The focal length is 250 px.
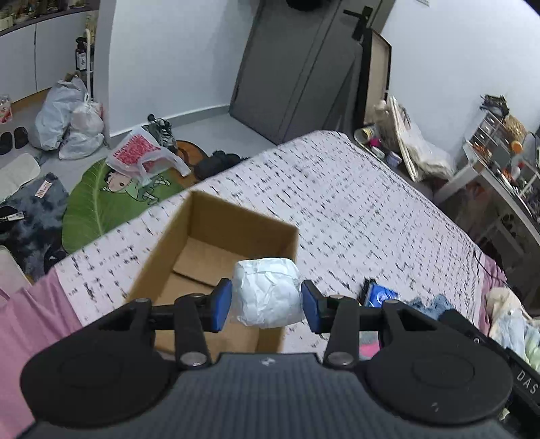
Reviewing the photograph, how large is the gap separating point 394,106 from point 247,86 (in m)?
1.035

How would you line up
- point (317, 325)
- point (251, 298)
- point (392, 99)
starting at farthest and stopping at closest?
point (392, 99), point (251, 298), point (317, 325)

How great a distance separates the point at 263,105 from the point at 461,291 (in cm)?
147.9

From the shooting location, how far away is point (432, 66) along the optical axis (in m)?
0.800

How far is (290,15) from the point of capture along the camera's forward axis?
1.058 metres

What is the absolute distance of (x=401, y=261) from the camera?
1.526 ft

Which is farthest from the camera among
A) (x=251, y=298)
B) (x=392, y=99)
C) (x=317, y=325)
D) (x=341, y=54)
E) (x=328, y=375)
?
(x=341, y=54)

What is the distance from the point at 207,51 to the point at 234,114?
562mm

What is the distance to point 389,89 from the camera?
99.9 centimetres

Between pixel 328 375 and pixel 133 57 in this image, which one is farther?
pixel 133 57

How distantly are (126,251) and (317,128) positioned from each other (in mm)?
1295

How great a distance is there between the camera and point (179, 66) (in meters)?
1.096

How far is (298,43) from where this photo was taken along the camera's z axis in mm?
1141

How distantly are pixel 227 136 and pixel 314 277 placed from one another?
50.78 inches

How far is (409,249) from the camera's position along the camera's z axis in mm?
501

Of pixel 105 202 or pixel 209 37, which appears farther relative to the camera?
pixel 209 37

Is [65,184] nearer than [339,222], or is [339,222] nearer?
[339,222]

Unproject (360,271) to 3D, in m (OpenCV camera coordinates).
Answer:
(0.166, 0.083, 0.423)

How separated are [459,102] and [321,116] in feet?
2.528

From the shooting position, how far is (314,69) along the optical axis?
1183 mm

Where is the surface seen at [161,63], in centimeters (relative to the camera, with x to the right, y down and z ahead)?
(-54.0, -82.1, 100.1)

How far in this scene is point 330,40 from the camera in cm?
103.4

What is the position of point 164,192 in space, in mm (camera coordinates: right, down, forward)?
(-434, -137, 996)
